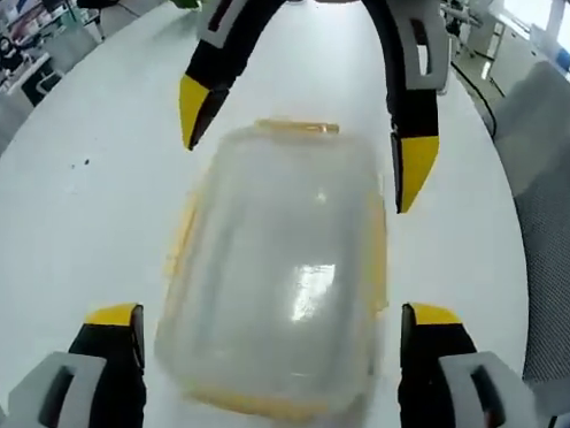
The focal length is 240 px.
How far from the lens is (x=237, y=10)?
3.54 inches

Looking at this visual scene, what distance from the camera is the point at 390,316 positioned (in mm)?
165

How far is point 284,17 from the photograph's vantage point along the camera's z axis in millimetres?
461

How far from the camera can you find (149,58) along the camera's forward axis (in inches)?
16.05

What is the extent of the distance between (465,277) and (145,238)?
30.1cm

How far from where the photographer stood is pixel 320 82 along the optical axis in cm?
30.5

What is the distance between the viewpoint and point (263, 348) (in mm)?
162

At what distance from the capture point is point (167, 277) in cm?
18.8

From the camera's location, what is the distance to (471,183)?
0.218 m

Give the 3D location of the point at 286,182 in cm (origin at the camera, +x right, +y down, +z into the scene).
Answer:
(0.2, -3.0, 22.8)

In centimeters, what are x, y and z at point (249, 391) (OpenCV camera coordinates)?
(-2.5, 13.3, 14.4)

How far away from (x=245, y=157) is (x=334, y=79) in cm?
18.6

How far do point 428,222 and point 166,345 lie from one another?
253 mm

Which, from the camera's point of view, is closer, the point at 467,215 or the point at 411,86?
the point at 411,86

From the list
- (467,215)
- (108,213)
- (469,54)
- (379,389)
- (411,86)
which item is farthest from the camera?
(469,54)

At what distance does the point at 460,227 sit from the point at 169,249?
0.277 meters

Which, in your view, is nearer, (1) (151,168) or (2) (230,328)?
(2) (230,328)
